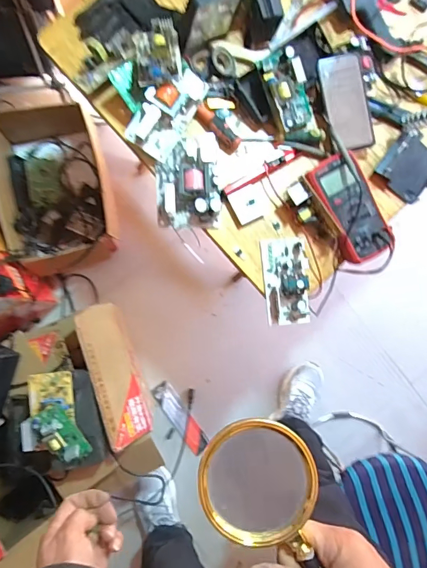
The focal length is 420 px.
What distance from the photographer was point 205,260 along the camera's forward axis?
4.101ft

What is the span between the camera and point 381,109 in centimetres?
73.8

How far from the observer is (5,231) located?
1.051 m

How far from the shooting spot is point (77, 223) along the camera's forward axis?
1158mm

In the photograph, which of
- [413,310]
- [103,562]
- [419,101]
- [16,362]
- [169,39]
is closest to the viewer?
[103,562]

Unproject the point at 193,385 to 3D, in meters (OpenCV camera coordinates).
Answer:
(-0.059, 0.301, 1.228)

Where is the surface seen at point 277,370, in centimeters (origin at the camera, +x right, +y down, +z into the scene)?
(19.2, 25.9, 124.2)

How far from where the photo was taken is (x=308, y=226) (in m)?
0.724

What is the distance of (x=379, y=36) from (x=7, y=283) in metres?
0.895

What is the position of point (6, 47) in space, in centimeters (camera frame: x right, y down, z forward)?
(-47.2, -53.8, 94.7)

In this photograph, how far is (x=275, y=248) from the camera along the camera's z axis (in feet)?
2.377

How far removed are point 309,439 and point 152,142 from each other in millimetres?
780

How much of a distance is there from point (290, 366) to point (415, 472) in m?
0.418

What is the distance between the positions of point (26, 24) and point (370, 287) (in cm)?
112.9

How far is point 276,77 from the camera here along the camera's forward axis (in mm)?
699

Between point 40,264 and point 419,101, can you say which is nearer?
point 419,101

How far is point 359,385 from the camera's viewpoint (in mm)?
1271

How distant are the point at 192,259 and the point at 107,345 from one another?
0.431 meters

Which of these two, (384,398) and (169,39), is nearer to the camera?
(169,39)

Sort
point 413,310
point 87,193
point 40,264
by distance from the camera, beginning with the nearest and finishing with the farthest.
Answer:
point 40,264 < point 87,193 < point 413,310

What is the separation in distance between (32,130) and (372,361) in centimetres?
121.6

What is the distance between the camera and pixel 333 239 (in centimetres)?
71.4

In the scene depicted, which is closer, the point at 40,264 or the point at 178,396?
the point at 40,264
